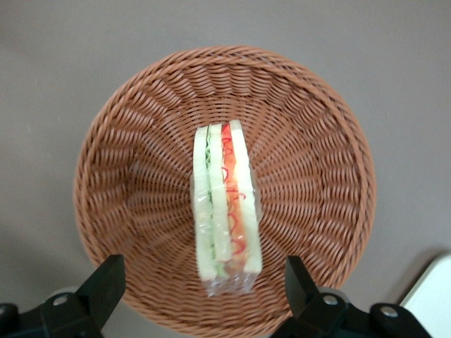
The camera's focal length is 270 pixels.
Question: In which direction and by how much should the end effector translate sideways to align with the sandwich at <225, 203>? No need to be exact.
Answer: Right by 11 mm.

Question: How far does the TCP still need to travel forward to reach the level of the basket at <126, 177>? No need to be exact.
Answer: Approx. 144 mm.

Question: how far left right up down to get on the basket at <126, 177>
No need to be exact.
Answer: Left by 98 mm and up by 24 mm.

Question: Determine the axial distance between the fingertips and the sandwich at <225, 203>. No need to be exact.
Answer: Approx. 62 mm.

